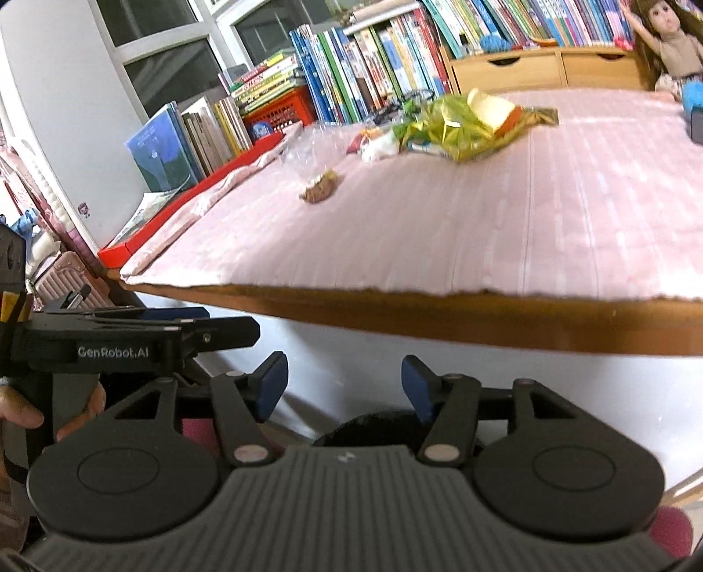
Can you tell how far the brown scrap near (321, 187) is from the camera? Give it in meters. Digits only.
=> 0.370
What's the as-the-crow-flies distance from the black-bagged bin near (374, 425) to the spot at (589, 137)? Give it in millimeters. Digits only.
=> 454
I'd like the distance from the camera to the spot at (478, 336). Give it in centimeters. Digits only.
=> 21.7
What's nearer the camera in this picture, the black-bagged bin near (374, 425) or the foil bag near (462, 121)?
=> foil bag
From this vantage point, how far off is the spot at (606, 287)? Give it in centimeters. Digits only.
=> 13.3
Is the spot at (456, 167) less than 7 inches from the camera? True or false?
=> false
